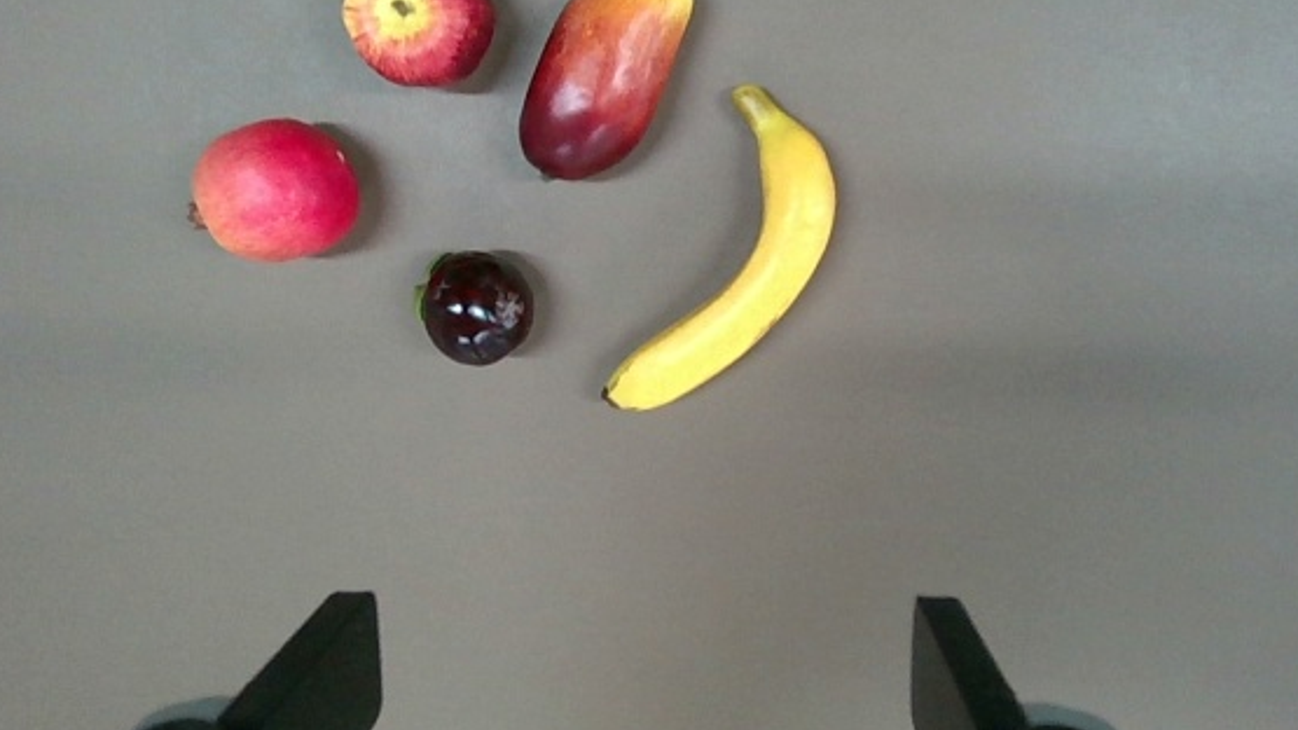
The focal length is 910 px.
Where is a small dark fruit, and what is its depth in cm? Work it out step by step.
Location: (473, 295)
Edge pixels: (419, 307), (532, 307)
Size in the image = 532 - 419 = 113 px
Real size: about 5.9 cm
Depth = focal length * real size / size in the image = 910 * 5.9 / 113 = 47.5 cm
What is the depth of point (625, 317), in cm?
52.5
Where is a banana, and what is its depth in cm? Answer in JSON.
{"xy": [712, 338], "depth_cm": 48.8}
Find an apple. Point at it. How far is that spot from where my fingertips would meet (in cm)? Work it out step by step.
Where the fingertips would meet: pixel (645, 643), depth: about 16.4 cm
Apple: pixel (417, 10), depth: about 43.7 cm
Ahead = object depth - fingertip depth = 43.7 - 16.4 = 27.3 cm
Right of the fingertips: about -12.7 cm
Down from the fingertips: about -20.2 cm
Distance = sqrt(ahead^2 + right^2 + down^2) = sqrt(27.3^2 + (-12.7)^2 + (-20.2)^2) = 36.3 cm
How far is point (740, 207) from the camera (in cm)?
51.2
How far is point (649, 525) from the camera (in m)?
0.546
